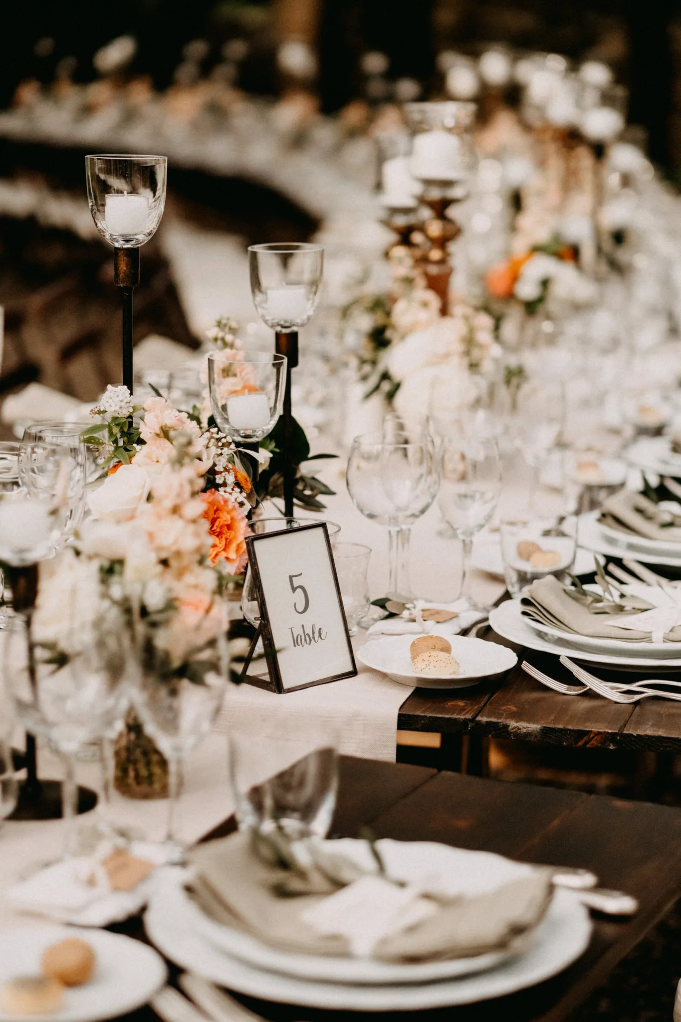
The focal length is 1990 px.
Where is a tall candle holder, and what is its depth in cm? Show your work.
Location: (285, 317)
Edges: (285, 243), (289, 517)
Span in the image = √((289 - 285)² + (517 - 243)²) = 274 px
True span ≈ 31.0 cm
Distance = focal length · true span / span in the image = 1990 · 31.0 / 274 = 225.1 cm
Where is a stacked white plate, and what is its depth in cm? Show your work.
Location: (365, 973)
Edges: (166, 954), (589, 936)
Span in the image = √((589 - 166)² + (954 - 936)²) = 423 px
True span ≈ 27.4 cm
Distance = focal length · true span / span in the image = 1990 · 27.4 / 423 = 128.9 cm
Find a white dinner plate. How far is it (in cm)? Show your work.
Location: (447, 992)
Edges: (174, 962), (582, 952)
Span in the image = √((582 - 174)² + (962 - 952)²) = 408 px
True span ≈ 26.4 cm
Distance = focal length · true span / span in the image = 1990 · 26.4 / 408 = 128.8 cm
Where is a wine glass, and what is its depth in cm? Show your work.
Location: (180, 688)
Edges: (169, 860), (186, 606)
Span in the image = √((186 - 169)² + (860 - 606)²) = 255 px
True span ≈ 18.1 cm
Distance = focal length · true span / span in the image = 1990 · 18.1 / 255 = 141.3 cm
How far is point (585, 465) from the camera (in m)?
2.936
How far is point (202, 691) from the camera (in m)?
1.413
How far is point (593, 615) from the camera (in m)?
2.058
